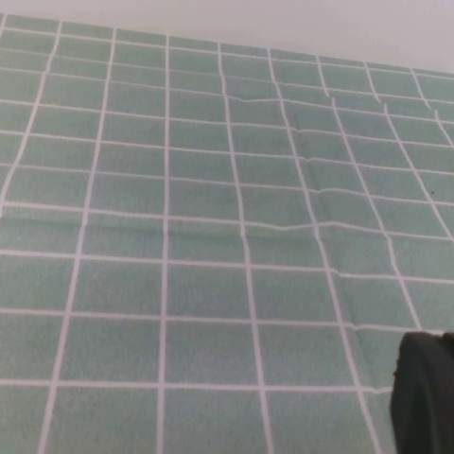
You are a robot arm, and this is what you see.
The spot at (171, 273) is 0.0 cm above the table.
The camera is 27.8 cm above the table.
